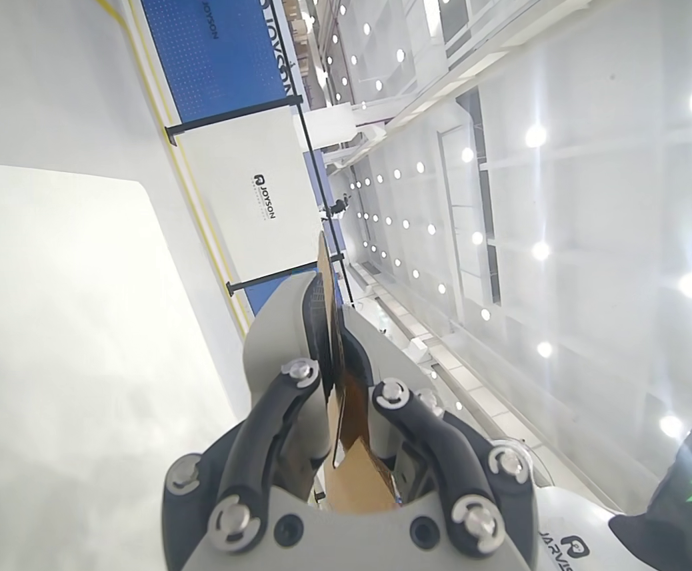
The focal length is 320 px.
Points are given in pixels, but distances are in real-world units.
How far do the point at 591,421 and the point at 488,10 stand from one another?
5778mm

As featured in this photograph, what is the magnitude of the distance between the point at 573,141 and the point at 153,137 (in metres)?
4.487

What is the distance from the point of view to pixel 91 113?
5.405 feet

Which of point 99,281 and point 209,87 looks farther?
point 209,87

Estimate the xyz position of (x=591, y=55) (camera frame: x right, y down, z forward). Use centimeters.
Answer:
(274.0, -258.2, 339.1)

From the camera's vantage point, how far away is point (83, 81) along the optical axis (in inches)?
64.75

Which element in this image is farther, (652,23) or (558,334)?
(558,334)

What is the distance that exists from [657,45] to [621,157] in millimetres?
1076

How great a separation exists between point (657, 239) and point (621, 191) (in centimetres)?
65.3

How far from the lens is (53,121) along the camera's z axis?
52.10 inches

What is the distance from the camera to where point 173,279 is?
64.4 cm

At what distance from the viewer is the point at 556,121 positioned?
3931 millimetres

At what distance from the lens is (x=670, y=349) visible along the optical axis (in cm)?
325.2

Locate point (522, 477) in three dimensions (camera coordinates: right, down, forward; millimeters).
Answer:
(38, 42, 64)

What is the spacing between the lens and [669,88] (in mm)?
2834

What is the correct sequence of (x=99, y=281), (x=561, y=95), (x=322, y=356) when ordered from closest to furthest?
1. (x=322, y=356)
2. (x=99, y=281)
3. (x=561, y=95)

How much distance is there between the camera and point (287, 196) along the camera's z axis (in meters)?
3.005

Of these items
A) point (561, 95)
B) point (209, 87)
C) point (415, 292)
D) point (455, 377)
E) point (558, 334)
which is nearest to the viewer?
point (209, 87)

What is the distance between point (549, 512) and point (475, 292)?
20.078 feet

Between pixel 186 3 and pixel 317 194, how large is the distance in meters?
1.830

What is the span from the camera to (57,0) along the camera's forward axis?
152.9 cm

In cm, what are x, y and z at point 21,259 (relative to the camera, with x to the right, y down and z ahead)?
(-31.3, -2.6, 30.0)

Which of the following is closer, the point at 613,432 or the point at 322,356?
the point at 322,356
